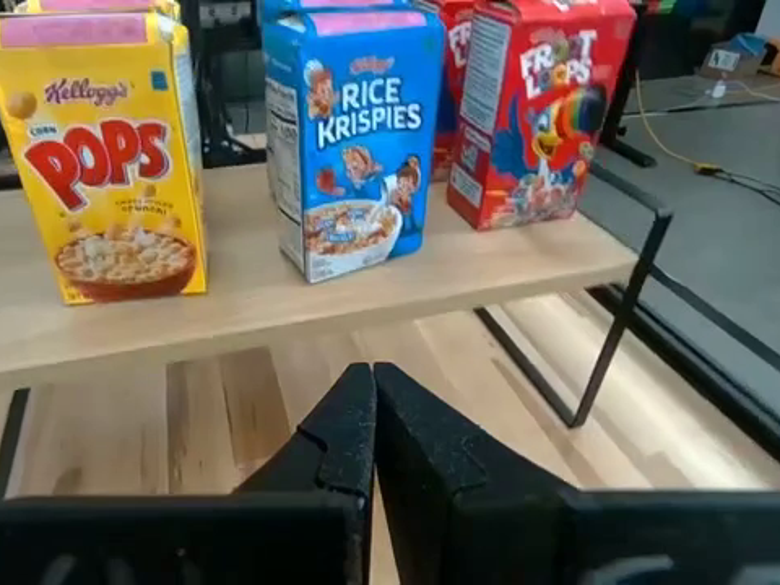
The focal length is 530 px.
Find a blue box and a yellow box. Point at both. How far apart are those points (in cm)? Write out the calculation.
Blue box: at (350, 140), depth: about 24.7 cm
Yellow box: at (106, 163), depth: about 22.8 cm
Offset across the image: about 10.7 cm
Depth offset = 24.7 - 22.8 = 1.9 cm
Total distance = sqrt(offset across the image^2 + depth offset^2) = sqrt(10.7^2 + 1.9^2) = 10.9 cm
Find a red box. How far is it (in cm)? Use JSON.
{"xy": [537, 104], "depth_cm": 28.5}
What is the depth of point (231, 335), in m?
0.251
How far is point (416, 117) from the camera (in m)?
0.256
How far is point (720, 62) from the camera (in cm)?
410.6
